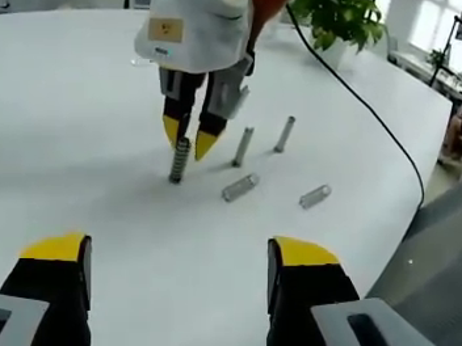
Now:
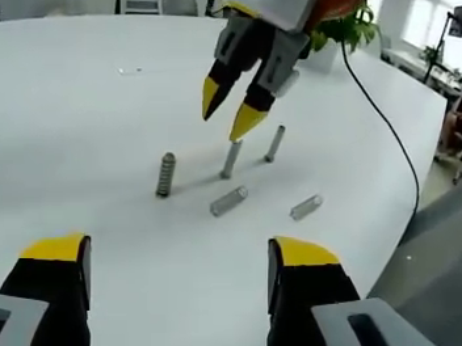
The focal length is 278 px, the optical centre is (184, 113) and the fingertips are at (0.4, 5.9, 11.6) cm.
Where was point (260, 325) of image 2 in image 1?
[260, 321]
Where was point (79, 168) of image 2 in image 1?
[88, 155]
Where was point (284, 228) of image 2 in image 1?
[287, 224]
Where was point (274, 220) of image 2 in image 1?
[283, 209]
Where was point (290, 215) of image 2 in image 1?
[299, 203]
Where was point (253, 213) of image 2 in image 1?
[262, 202]
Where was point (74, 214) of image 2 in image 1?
[81, 201]
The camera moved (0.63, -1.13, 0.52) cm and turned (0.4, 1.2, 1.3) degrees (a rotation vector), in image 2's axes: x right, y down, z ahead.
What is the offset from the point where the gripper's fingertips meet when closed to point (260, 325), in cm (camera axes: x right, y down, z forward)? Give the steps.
In image 1: (260, 321)
Lens distortion: too large to triangulate
Depth by eye ≈ 18.1 cm
Right of the camera ≈ 6.5 cm
Down from the camera ≈ 18.3 cm
Offset = (right, down, depth) − fingertips = (6.5, 18.3, 18.1) − (0.4, 5.9, 11.6) = (6.1, 12.4, 6.5) cm
Between the fingers? no
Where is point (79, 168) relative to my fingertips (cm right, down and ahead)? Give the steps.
In image 1: (88, 155)
Lens distortion: small
Without the rotation = (88, 155) rotated by (-0.4, -1.2, -1.3) degrees = (82, 160)
Disparity in y = 160 − 168 = -8 px, too small to triangulate
Depth by eye ≈ 31.7 cm
Right of the camera ≈ -12.8 cm
Down from the camera ≈ 6.7 cm
Offset = (right, down, depth) − fingertips = (-12.8, 6.7, 31.7) − (0.4, 5.9, 11.6) = (-13.2, 0.8, 20.1) cm
Between the fingers? no
